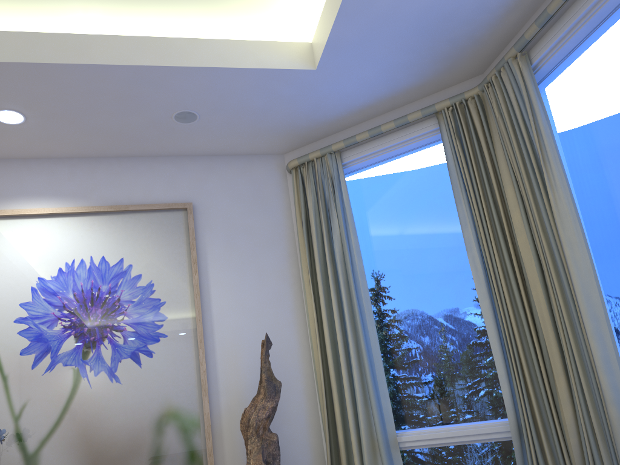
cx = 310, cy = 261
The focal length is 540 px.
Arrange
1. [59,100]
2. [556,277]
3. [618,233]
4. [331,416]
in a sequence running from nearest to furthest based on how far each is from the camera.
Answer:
[618,233], [556,277], [59,100], [331,416]

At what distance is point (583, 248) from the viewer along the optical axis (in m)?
2.12

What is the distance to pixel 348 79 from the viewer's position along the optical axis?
2618 millimetres

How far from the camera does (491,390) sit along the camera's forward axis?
8.30ft

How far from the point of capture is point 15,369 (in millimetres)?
2602

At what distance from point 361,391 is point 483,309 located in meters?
0.73

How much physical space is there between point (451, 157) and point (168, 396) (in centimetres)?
188

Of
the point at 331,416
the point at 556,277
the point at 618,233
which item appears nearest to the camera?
the point at 618,233

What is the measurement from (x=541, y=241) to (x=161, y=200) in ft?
6.51

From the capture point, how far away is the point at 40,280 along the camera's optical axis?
108 inches

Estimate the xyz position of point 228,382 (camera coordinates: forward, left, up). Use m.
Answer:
(2.82, 0.43, -0.64)

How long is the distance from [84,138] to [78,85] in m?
0.48

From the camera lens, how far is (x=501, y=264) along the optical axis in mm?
2492

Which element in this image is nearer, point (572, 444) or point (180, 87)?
point (572, 444)

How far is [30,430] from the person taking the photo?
2539 millimetres

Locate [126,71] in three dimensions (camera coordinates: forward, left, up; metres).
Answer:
(2.34, 0.80, 0.83)

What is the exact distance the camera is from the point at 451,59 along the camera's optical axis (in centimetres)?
257

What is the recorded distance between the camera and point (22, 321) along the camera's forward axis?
8.76ft

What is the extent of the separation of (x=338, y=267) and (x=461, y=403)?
916mm

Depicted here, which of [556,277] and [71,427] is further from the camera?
[71,427]

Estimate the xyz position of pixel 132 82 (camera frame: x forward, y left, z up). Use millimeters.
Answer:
(2415, 800, 805)

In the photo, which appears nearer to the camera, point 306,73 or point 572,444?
point 572,444

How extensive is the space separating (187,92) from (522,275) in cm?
179
